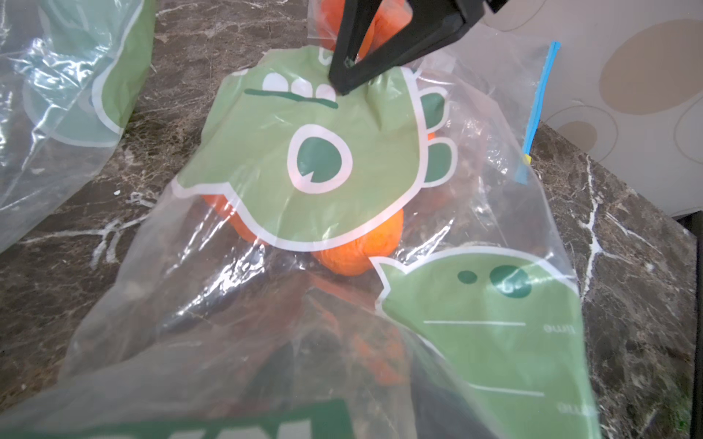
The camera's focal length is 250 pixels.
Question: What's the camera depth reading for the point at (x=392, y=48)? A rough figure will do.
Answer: 5 in from the camera.

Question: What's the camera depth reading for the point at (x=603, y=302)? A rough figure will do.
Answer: 9 in from the camera.

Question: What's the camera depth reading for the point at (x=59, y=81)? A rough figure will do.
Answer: 6 in from the camera.

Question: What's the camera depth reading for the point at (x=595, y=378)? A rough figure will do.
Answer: 8 in from the camera.

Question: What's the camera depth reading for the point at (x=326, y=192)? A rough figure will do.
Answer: 6 in from the camera.

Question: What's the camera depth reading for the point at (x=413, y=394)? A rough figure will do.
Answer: 3 in from the camera.

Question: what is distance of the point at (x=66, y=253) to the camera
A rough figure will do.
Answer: Looks like 6 in.

